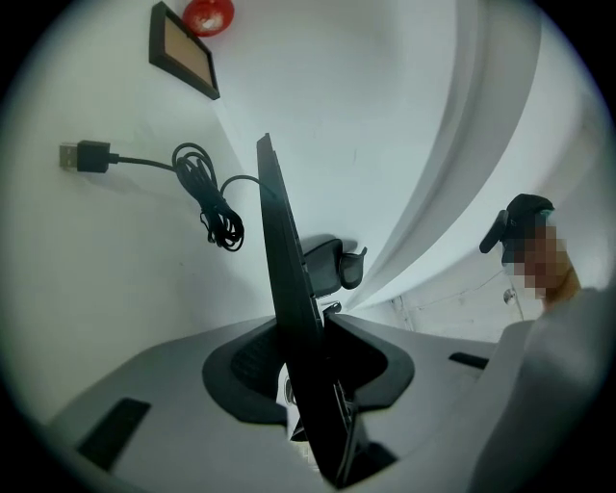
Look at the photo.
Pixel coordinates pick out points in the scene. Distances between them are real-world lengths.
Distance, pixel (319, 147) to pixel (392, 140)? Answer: about 26.0 cm
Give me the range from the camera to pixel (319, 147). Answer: about 37.7 cm
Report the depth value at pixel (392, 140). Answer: about 38.6 cm
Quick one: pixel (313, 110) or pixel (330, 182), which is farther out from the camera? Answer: pixel (330, 182)
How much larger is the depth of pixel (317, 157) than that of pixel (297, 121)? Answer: about 10.6 cm
